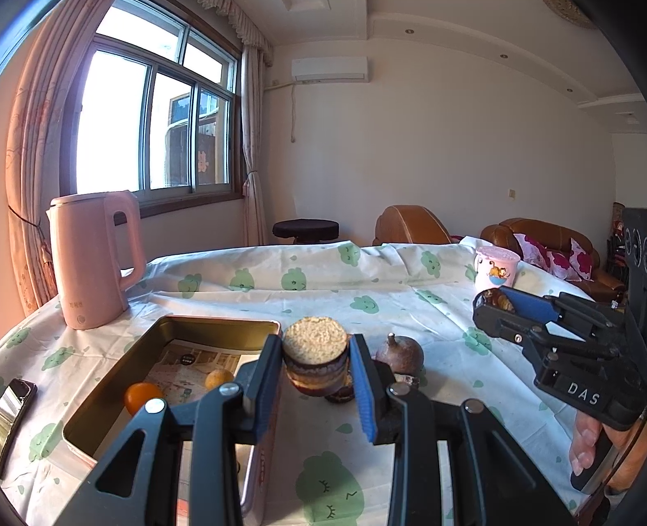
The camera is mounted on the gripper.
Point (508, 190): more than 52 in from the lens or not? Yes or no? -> Yes.
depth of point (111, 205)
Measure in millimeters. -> 287 mm.
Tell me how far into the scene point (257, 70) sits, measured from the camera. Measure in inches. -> 76.5 in.
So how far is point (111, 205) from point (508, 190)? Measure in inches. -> 126.5 in.
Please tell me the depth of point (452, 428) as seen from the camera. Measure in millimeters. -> 60 mm.
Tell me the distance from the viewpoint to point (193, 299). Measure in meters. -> 0.375 m.
